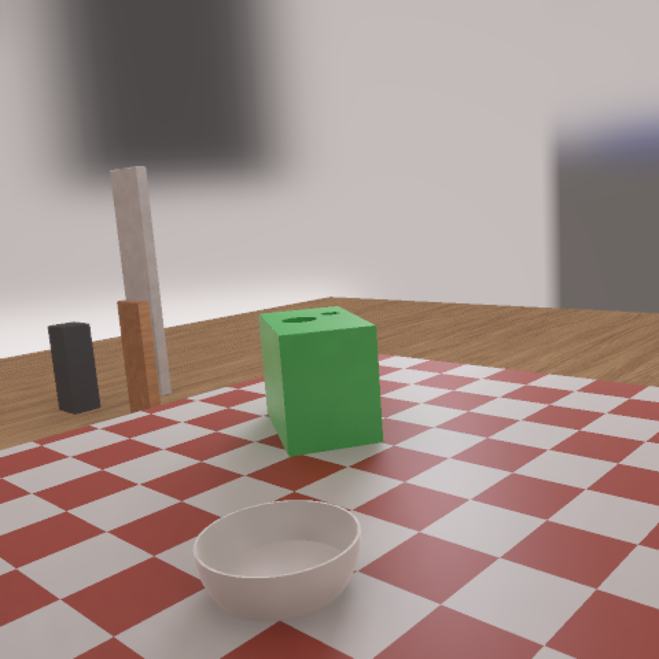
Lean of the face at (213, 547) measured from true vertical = 13°
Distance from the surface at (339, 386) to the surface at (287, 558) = 6 inches
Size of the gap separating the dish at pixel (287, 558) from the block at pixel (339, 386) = 4 inches
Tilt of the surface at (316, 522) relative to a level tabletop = 76°
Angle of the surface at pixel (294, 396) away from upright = 0°
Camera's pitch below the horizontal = 10°
